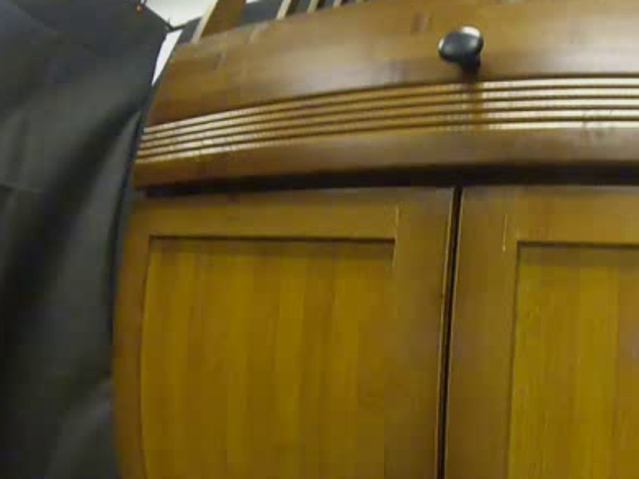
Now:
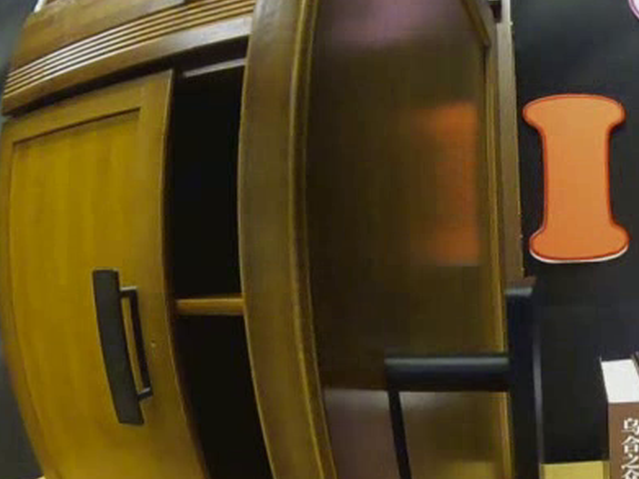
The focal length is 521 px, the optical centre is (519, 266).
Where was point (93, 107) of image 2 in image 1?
[300, 218]
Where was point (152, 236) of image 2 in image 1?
[419, 447]
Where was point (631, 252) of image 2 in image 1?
out of view
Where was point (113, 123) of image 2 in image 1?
[339, 253]
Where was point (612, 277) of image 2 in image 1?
out of view
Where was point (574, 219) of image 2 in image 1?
out of view
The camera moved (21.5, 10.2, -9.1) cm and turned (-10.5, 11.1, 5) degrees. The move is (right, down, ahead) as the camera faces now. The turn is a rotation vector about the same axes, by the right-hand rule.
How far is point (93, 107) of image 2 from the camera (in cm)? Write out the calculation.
Same point in image 1: (300, 218)
Lens distortion: too large to triangulate
Estimated depth ≈ 36.4 cm
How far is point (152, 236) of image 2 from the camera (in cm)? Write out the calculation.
Same point in image 1: (419, 447)
Lens distortion: too large to triangulate
Estimated depth ≈ 37.2 cm
